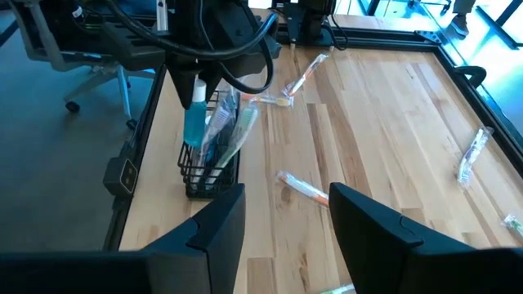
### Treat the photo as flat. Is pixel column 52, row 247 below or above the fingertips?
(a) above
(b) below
b

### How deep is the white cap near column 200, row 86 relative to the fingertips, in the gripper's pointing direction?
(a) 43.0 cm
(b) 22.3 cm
b

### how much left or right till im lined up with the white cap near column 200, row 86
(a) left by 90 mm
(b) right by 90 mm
a

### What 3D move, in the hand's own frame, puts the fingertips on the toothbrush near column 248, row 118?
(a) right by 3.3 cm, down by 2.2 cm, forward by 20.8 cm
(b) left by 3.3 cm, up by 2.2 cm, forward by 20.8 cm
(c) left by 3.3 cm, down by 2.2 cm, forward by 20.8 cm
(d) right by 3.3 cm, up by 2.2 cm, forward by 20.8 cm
c

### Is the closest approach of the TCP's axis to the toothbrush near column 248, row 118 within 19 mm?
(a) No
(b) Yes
a

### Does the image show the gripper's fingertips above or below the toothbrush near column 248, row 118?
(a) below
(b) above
a

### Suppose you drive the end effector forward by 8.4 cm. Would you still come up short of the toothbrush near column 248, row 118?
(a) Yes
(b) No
a

